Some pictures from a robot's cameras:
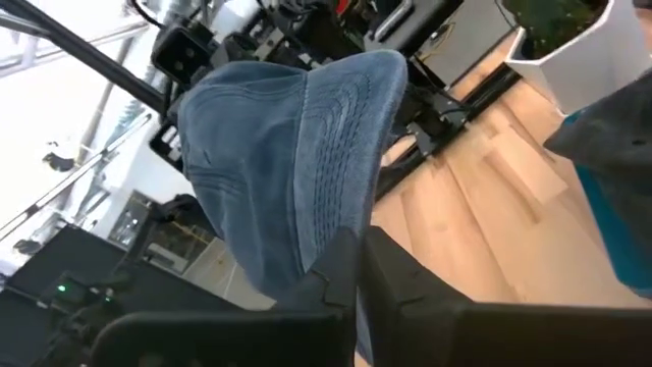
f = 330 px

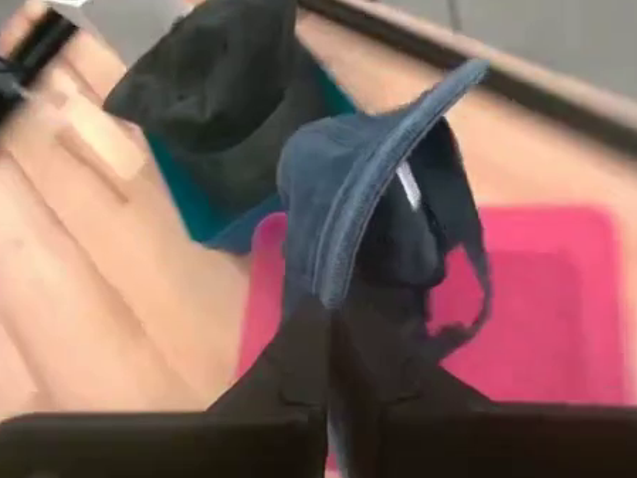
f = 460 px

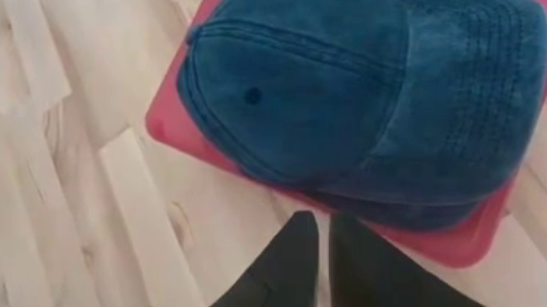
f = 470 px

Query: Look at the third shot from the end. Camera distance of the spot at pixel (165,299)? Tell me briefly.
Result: 2326 millimeters, roughly.
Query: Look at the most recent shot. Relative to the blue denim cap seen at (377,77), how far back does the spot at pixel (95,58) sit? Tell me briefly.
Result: 221 millimeters behind.
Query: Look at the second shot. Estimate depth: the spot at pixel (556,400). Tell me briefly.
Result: 336 millimeters.
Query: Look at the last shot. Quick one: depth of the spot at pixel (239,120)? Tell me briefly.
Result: Approximately 283 millimeters.
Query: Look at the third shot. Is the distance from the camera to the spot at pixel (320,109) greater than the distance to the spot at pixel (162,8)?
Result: no
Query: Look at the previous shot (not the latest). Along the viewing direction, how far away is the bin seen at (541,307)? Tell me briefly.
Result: Roughly 359 millimeters.
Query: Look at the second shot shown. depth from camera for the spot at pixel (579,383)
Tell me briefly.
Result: Around 335 millimeters.
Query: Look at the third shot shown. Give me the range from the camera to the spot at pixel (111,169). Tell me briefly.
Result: It's 442 millimeters away.
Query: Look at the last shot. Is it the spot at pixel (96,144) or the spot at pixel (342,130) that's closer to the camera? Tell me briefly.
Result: The spot at pixel (342,130) is closer to the camera.
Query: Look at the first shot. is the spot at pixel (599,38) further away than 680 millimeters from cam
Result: no
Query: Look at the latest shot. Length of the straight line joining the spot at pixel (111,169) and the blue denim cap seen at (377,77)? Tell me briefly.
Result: roughly 281 millimeters
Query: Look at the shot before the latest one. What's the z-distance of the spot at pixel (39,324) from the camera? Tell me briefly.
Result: Roughly 510 millimeters.
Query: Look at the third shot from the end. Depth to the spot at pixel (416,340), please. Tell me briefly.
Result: The depth is 55 millimeters.
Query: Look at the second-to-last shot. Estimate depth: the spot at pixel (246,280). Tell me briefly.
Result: The depth is 445 millimeters.
